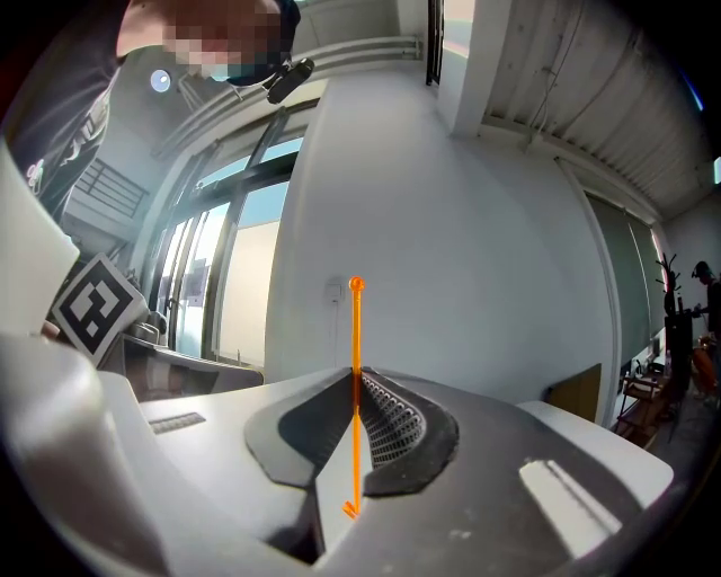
Question: Depth ordering question: the point at 483,285 in front of the point at 260,158 relative to the camera?
A: No
B: Yes
Answer: B

Question: Checking: how far is the point at 292,205 from my camera right now?
A: 14.1 inches
B: 23.0 inches
C: 37.5 inches
D: 61.3 inches
Answer: C

Question: how about the point at 366,345, is it farther than 70 inches from the camera
A: Yes
B: No
Answer: B

Question: Find the distance between the point at 457,305 and the camera.
A: 27.5 inches
B: 52.5 inches
Answer: A

Question: Where along the depth axis is the point at 308,271, counting from the camera?
A: 33.7 inches
B: 17.1 inches
Answer: A

Question: Could you estimate how far the point at 254,343 is from the camera?
A: 44.5 inches
B: 62.7 inches
C: 88.4 inches
Answer: A

